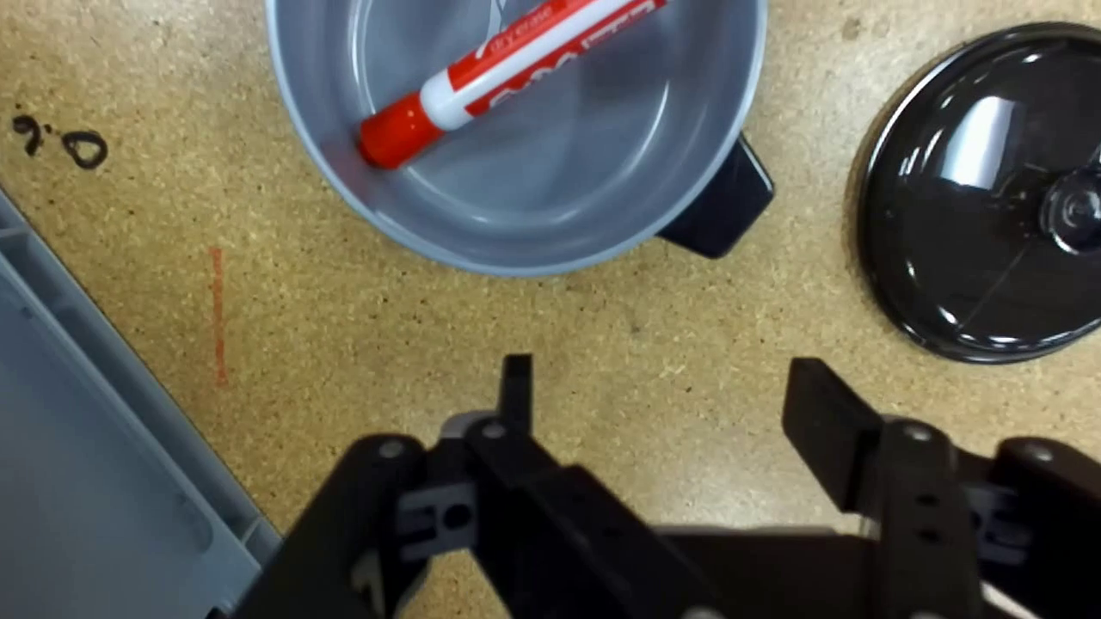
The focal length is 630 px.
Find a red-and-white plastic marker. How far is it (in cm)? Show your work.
Pixel: (512, 75)
Opposite edges: (490, 39), (521, 89)
Span in the image = √((521 - 490)² + (89 - 39)²) = 59 px
Actual span ≈ 1.6 cm
Distance = focal length × actual span / span in the image = 630 × 1.6 / 59 = 17.1 cm
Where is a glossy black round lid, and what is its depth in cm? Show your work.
Pixel: (964, 231)
Opposite edges: (975, 39), (975, 363)
Span in the image = 363 - 39 = 324 px
Actual span ≈ 11.5 cm
Distance = focal length × actual span / span in the image = 630 × 11.5 / 324 = 22.4 cm
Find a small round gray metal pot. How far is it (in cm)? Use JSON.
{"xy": [550, 177], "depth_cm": 22.0}
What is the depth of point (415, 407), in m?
0.245
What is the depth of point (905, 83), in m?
0.222
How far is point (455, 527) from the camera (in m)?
0.116
